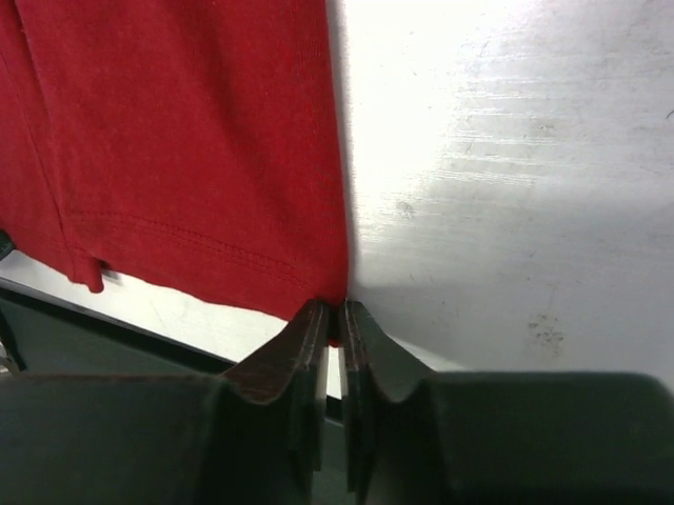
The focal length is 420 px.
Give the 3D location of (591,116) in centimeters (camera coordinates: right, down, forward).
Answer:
(5.6, -3.0, 9.0)

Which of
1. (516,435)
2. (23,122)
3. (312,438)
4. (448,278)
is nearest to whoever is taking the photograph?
(516,435)

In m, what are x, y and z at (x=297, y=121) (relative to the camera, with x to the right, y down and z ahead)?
(-0.011, -0.039, 0.123)

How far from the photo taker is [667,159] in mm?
87

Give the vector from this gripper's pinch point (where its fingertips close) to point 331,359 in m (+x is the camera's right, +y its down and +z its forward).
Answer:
(0.001, 0.025, 0.017)

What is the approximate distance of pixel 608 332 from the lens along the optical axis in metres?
0.110

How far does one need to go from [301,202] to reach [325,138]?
2.4 cm

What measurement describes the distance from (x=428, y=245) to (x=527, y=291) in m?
0.030

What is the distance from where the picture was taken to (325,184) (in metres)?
0.129

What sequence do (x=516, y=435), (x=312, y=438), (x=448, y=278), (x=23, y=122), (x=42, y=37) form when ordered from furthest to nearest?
1. (x=23, y=122)
2. (x=42, y=37)
3. (x=448, y=278)
4. (x=312, y=438)
5. (x=516, y=435)

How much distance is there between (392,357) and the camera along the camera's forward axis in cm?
8.9

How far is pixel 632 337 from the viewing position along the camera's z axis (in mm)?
107

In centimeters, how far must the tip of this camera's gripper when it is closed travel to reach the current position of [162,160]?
8.2

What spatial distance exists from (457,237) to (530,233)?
0.019 m

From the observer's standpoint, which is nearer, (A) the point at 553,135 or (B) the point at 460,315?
(A) the point at 553,135

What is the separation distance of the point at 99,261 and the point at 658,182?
0.231m

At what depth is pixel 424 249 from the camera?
0.411 feet

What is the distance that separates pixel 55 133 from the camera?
172 millimetres

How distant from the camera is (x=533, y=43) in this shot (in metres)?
0.089

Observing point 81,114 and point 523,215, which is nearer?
point 523,215

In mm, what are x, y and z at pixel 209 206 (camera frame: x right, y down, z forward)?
(-48, -17, 157)

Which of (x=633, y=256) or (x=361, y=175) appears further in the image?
(x=361, y=175)

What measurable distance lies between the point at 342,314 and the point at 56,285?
0.226 metres

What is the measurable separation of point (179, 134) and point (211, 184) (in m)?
0.021

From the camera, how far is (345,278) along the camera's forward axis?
0.142 m

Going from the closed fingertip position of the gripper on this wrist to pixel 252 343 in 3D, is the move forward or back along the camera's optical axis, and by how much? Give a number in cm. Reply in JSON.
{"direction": "forward", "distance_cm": 4.1}

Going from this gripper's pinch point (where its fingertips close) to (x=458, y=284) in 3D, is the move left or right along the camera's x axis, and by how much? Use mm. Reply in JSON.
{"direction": "right", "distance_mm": 40}
